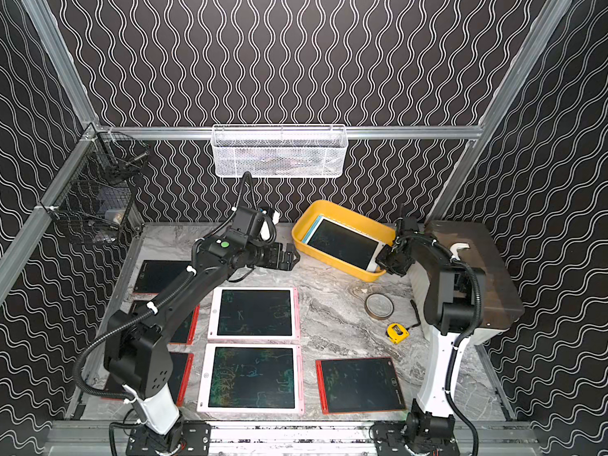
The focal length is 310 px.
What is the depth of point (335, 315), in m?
0.976
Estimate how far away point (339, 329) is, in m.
0.952
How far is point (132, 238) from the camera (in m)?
1.229
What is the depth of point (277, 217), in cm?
76.1
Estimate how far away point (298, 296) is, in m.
1.014
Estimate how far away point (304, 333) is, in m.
0.942
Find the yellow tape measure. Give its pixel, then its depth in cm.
(396, 332), 91.8 cm
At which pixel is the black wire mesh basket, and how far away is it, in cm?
(96, 199), 91.8 cm
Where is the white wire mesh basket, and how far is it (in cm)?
(242, 151), 129.8 cm
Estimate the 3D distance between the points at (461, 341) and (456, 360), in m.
0.044
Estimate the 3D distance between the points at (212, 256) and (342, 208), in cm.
75.0
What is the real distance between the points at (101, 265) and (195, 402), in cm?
54.3
